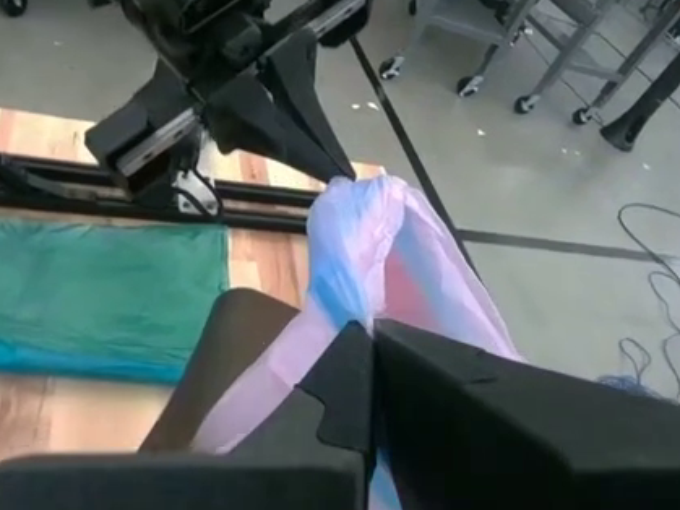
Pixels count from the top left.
How far are point (679, 345) and point (611, 117) from each other?
(a) 2061 mm
(b) 4160 mm
-> (a)
Between point (98, 72) and point (198, 241), what's the distance?
(a) 879 mm
(b) 415 mm
(c) 196 mm
(d) 1861 mm
-> (d)
Find out if point (198, 241) is farther than 790 mm from the camera
(a) Yes
(b) No
-> (b)
Guess how far point (388, 376) is from the lens.
(a) 160 mm
(b) 80 mm
-> (b)
